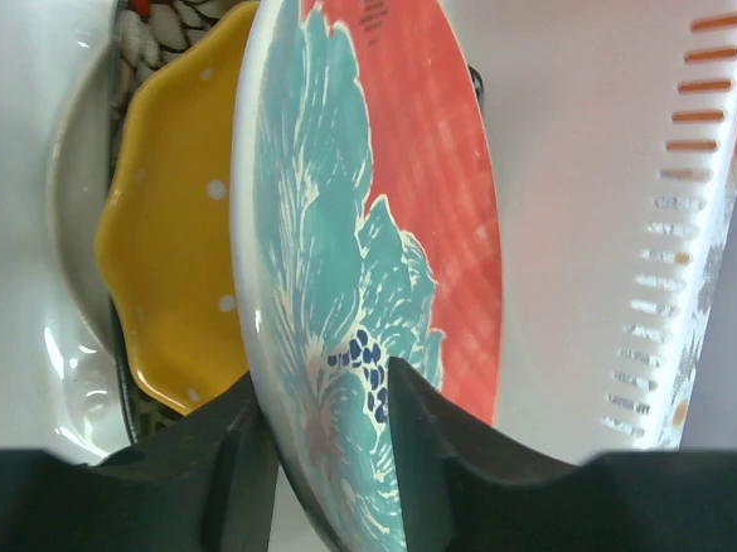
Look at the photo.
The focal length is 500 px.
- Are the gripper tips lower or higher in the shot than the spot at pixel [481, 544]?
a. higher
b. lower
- a
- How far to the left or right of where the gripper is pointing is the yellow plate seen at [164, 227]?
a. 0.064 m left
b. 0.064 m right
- a
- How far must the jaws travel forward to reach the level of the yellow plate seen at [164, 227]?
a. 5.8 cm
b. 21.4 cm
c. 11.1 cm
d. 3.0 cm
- a
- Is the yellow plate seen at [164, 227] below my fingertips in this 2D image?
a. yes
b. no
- b
